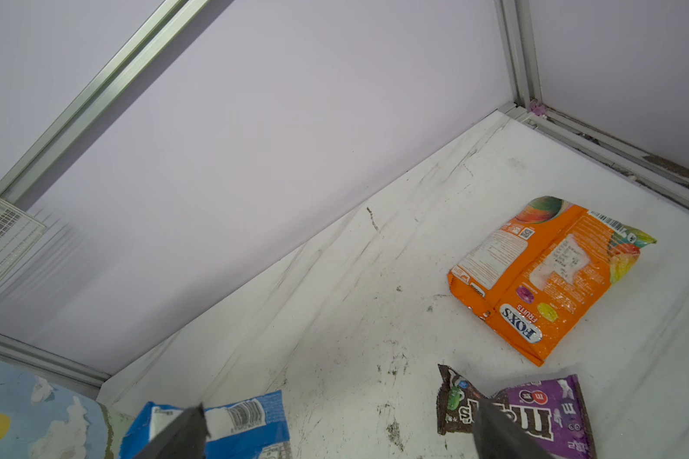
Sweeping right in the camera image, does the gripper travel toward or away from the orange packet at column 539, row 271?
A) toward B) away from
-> A) toward
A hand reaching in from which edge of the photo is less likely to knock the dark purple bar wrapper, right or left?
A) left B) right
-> A) left
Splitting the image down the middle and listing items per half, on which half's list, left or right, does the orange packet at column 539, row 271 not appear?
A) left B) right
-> A) left
